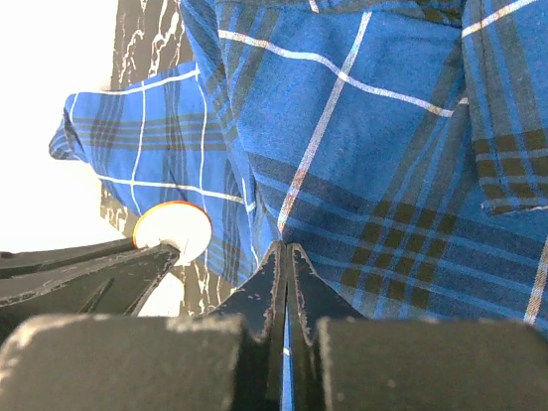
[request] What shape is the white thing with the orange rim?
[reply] Round, like a disc
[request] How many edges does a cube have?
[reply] Twelve
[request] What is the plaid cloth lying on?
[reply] The plaid cloth is on a dark surface with pale, marble-like veins.
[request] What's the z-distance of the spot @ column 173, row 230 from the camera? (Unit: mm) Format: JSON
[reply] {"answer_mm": 215}
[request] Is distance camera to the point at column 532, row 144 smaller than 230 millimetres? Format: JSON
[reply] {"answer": true}
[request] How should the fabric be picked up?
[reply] Pinch a fold of it gently and lift slowly so it doesn't snag.
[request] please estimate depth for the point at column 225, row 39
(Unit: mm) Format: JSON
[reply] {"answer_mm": 163}
